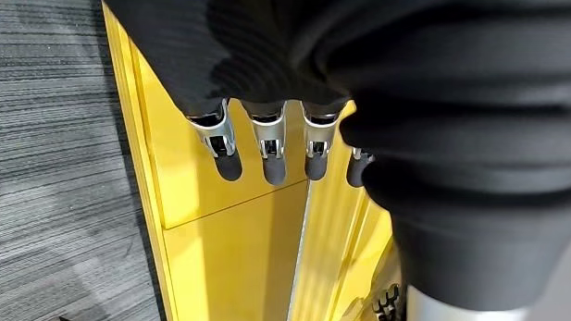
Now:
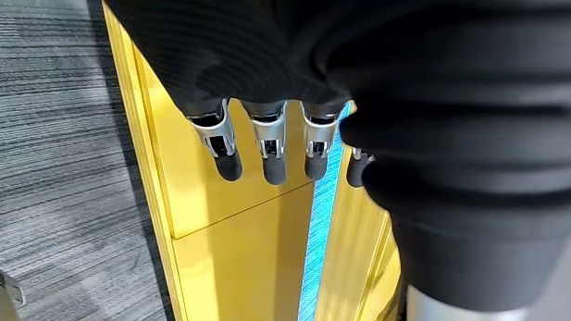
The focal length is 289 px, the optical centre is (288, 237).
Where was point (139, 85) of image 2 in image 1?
[134, 77]
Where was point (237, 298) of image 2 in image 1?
[226, 289]
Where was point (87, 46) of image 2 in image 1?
[87, 35]
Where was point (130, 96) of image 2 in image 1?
[125, 87]
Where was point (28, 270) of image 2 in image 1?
[20, 252]
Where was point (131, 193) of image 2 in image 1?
[126, 182]
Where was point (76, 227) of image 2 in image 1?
[70, 212]
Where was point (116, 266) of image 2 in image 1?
[108, 253]
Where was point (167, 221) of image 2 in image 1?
[157, 211]
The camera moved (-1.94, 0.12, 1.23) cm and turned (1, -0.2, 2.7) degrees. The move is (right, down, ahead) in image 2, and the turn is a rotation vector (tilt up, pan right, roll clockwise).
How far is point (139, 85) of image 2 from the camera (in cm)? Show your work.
Match in image 1: (134, 77)
Lens distortion: small
Without the rotation = (134, 77) rotated by (-1, 0.2, -2.7) degrees = (130, 91)
Disparity in x = 130 - 139 = -9 px, too small to triangulate
Estimated depth ≈ 34.2 cm
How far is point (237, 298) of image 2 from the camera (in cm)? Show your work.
Match in image 1: (226, 289)
Lens distortion: small
Without the rotation = (226, 289) rotated by (-1, 0.2, -2.7) degrees = (229, 297)
Disparity in x = 229 - 237 = -8 px, too small to triangulate
Estimated depth ≈ 70.9 cm
